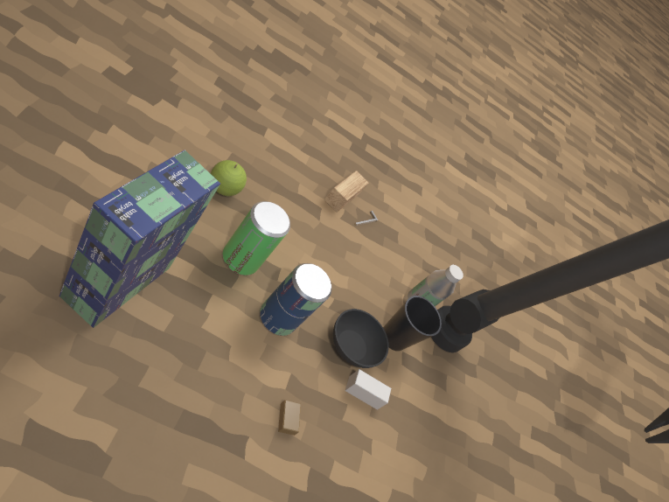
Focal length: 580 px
Relative to the camera, is the bowl seen at column 360, row 338 farther off than the block seen at column 289, row 417?
A. No B. Yes

B.

What depth would a depth sensor at the camera report for the box seen at column 368, row 389?
A. 58.4 cm B. 91.0 cm

B.

i need the depth for the cup seen at column 420, row 317
A. 64.1 cm B. 102.6 cm C. 40.1 cm

B.

Let me know the depth of the spot at pixel column 303, row 241.
A. 175.1 cm B. 105.3 cm

B.

How much distance separates the camera from the spot at pixel column 31, row 201?
A. 41.7 cm B. 322.7 cm C. 163.1 cm D. 82.4 cm

D.

Please verify whether the lens is less than 80 cm from the spot at pixel column 539, row 464.
A. No B. Yes

A.

Estimate the camera's range to the spot at pixel column 342, row 366.
A. 94.9 cm B. 199.6 cm

A.

